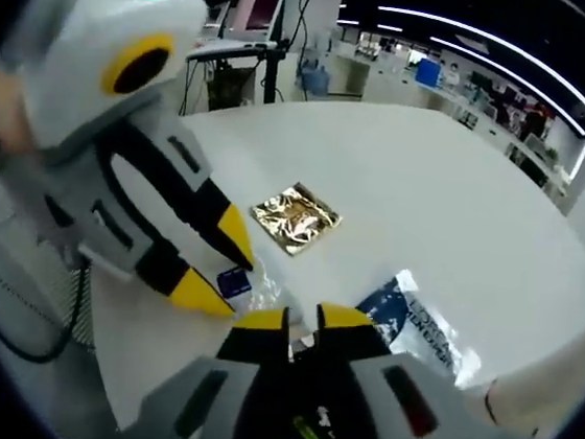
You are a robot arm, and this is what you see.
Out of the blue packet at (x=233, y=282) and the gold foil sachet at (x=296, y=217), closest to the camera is the blue packet.
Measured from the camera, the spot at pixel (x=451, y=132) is fifty-two centimetres away.
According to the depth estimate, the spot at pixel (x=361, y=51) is two hundred fifty-eight centimetres from the camera.
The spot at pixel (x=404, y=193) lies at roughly twenty-four centimetres from the camera.
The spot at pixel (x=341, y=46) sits two hundred sixty-one centimetres from the camera.
